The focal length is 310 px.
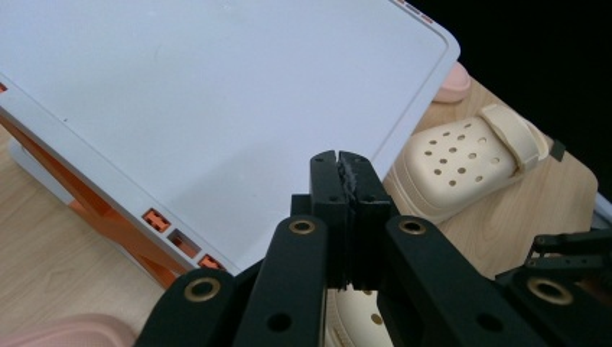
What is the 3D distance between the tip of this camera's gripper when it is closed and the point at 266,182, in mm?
37

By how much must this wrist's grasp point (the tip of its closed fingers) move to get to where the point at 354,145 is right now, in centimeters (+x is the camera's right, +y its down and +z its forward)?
(1.5, -1.7, 5.0)

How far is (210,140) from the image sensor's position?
0.138 metres

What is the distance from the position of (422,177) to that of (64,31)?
0.961ft

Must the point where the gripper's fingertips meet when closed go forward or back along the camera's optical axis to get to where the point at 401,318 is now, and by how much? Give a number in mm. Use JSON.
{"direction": "back", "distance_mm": 40}

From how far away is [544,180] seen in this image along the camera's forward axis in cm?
46.4

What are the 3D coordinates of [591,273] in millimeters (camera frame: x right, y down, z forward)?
(219, 77, 240)

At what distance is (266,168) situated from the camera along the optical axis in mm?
140

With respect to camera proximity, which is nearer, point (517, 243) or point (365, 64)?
point (365, 64)

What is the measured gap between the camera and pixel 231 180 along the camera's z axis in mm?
132

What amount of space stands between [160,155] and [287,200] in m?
0.055

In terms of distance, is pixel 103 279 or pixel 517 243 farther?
pixel 517 243

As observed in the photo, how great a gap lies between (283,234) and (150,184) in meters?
0.076

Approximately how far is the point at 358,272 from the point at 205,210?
0.067 metres

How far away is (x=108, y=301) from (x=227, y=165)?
0.187 metres

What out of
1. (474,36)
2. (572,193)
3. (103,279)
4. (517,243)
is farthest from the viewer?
(474,36)

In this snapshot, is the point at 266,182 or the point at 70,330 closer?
the point at 266,182

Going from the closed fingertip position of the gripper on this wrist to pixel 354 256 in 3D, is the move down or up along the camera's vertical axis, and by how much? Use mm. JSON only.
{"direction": "down", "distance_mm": 20}

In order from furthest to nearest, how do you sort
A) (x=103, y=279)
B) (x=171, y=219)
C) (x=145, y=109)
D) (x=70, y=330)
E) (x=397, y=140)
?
(x=103, y=279) > (x=70, y=330) > (x=397, y=140) > (x=145, y=109) > (x=171, y=219)

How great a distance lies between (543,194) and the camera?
44.7cm

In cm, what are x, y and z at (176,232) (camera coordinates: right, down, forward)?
(-4.8, 2.1, 11.5)

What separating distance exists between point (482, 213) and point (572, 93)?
1.184 ft

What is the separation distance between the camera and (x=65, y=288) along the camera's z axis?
0.771 ft

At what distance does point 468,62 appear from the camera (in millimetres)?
659

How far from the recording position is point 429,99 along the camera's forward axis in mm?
194

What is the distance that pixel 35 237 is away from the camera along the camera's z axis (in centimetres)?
24.5

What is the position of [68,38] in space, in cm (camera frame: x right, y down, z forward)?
(-10.6, -6.1, 13.9)
